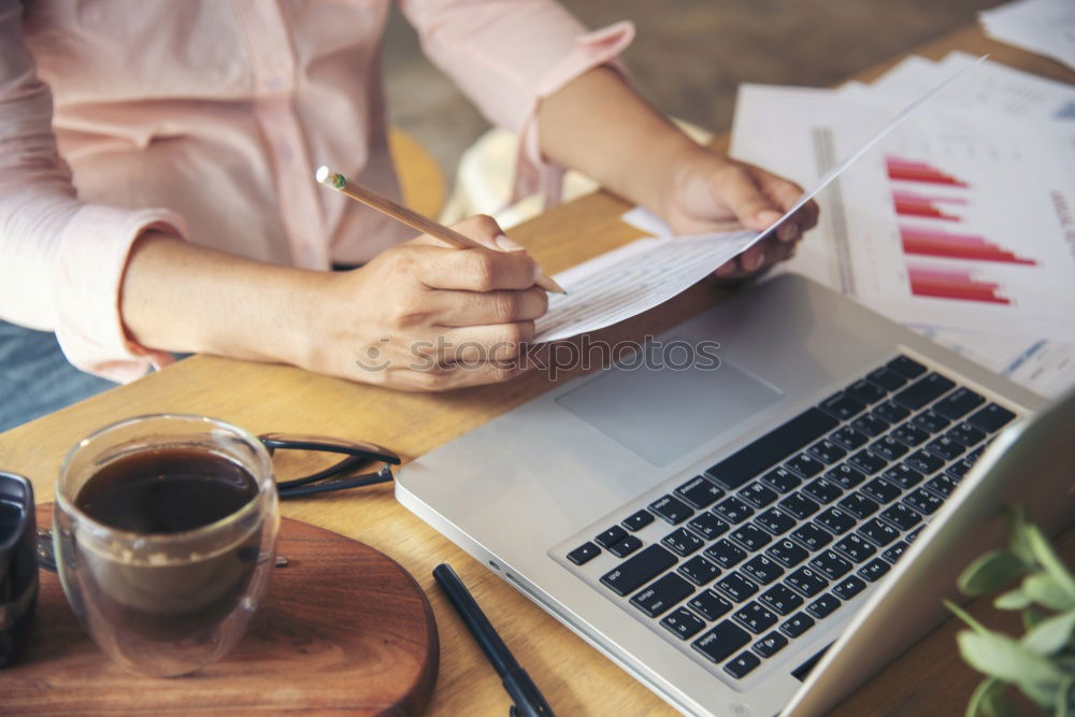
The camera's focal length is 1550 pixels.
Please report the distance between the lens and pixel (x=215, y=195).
Roughly 1131 mm
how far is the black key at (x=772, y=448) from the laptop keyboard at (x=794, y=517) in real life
Roughly 56 mm
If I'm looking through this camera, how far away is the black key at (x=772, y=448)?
Roughly 871 mm
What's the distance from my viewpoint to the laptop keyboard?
Roughly 826 mm
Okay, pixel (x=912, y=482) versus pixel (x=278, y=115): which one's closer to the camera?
Pixel (x=912, y=482)
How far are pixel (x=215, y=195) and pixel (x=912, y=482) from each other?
Roughly 551 mm
